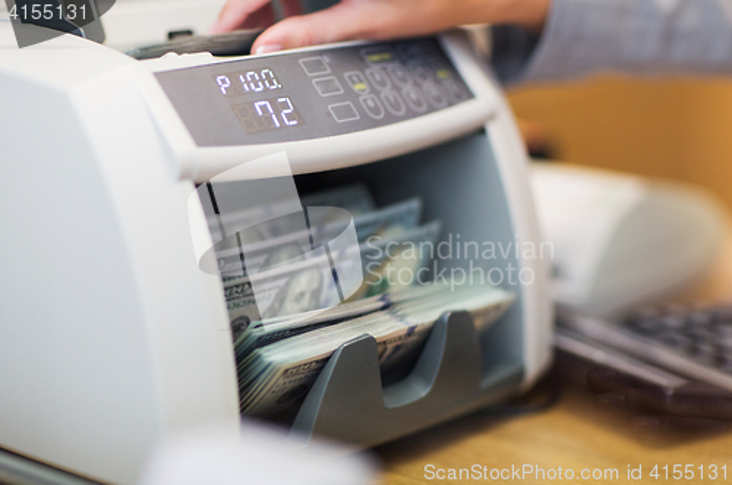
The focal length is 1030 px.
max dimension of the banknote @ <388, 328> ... 14 cm.
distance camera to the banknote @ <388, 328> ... 52 cm.
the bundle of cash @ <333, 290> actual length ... 15 cm.
